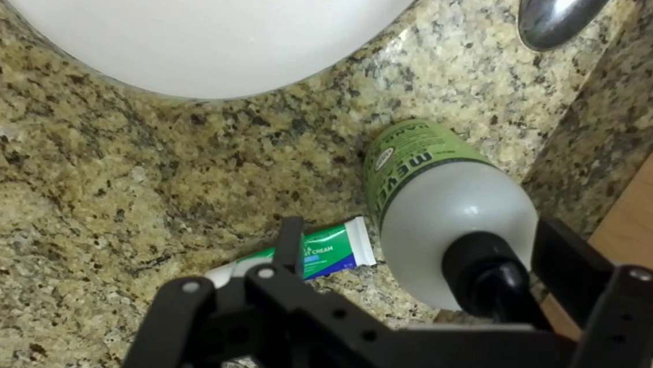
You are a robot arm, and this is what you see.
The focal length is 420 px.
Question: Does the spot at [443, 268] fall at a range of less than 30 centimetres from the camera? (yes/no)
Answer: yes

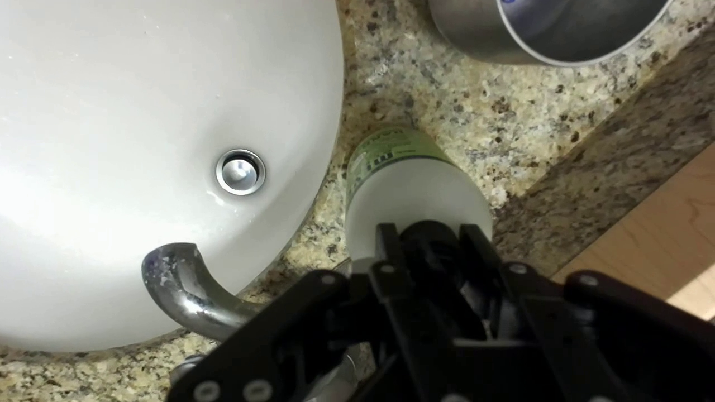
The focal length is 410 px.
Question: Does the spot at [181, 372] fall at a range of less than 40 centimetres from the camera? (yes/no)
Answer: yes

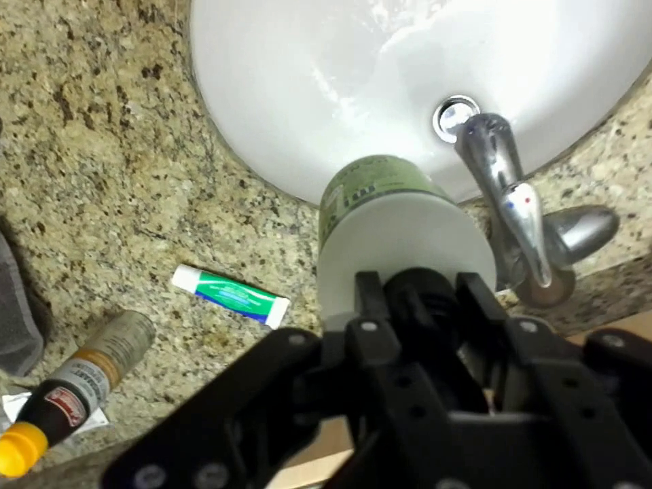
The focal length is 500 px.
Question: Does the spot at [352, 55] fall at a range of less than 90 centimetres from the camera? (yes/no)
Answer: yes

